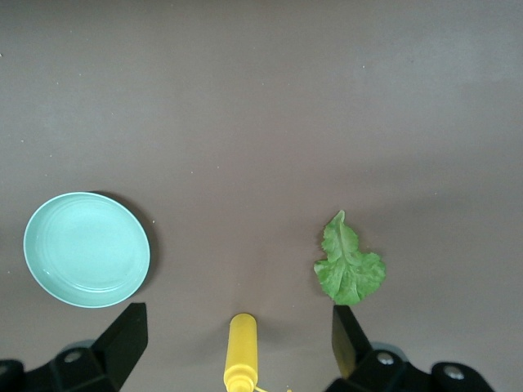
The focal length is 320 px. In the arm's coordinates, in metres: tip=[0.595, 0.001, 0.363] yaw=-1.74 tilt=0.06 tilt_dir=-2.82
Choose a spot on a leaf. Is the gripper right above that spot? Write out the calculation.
Leaf: pixel (351, 273)
Spot straight below the gripper: (248, 195)
Offset right in the image ≈ 0.178 m
Offset up in the image ≈ -0.140 m
Image right, in the arm's axes = (cos(yaw), sin(yaw)) = (cos(-1.74), sin(-1.74)) = (-0.168, -0.986)
Image up, in the arm's axes = (-sin(yaw), cos(yaw)) = (0.986, -0.168)
Move = offset right × image right + offset up × image up = 0.178 × (-0.168, -0.986) + (-0.140) × (0.986, -0.168) = (-0.168, -0.152) m
Goal = tip + move = (0.595, 0.001) + (-0.168, -0.152) = (0.427, -0.151) m
Distance to move = √((-0.168)² + (-0.152)²) = 0.227 m
Lined up (within 0.02 m)? 0.227 ≥ 0.02, so no
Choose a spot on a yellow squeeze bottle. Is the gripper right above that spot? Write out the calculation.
Yellow squeeze bottle: pixel (240, 376)
Spot straight below the gripper: (248, 195)
Offset right in the image ≈ -0.013 m
Offset up in the image ≈ -0.224 m
Image right, in the arm's axes = (cos(yaw), sin(yaw)) = (cos(-1.74), sin(-1.74)) = (-0.168, -0.986)
Image up, in the arm's axes = (-sin(yaw), cos(yaw)) = (0.986, -0.168)
Move = offset right × image right + offset up × image up = -0.013 × (-0.168, -0.986) + (-0.224) × (0.986, -0.168) = (-0.219, 0.050) m
Goal = tip + move = (0.595, 0.001) + (-0.219, 0.050) = (0.376, 0.051) m
Distance to move = √((-0.219)² + 0.050²) = 0.225 m
Lined up (within 0.02 m)? 0.225 ≥ 0.02, so no
